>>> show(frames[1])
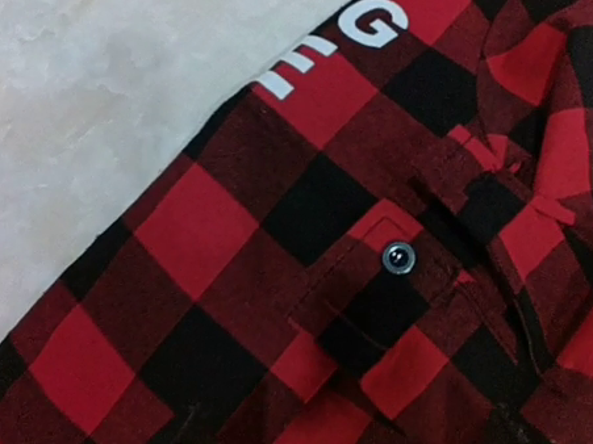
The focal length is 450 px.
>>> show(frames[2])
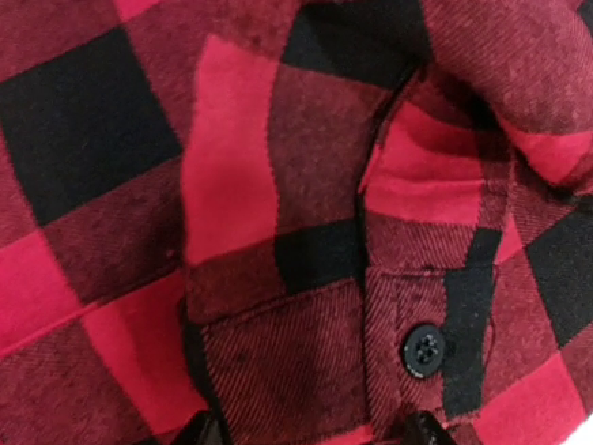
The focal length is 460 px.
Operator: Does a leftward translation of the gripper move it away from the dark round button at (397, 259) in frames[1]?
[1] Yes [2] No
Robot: [1]
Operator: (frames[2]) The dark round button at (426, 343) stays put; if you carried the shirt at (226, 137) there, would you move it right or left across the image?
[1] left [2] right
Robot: [2]
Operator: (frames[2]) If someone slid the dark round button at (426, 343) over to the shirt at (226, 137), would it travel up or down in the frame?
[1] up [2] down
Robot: [1]
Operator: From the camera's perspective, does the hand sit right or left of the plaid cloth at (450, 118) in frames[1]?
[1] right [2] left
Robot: [2]
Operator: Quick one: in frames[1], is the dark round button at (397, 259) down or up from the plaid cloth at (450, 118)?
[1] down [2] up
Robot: [1]
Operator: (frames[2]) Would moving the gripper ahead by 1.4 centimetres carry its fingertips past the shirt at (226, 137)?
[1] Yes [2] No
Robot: [2]
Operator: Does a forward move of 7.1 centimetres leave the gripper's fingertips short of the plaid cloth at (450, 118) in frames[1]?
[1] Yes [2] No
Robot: [1]
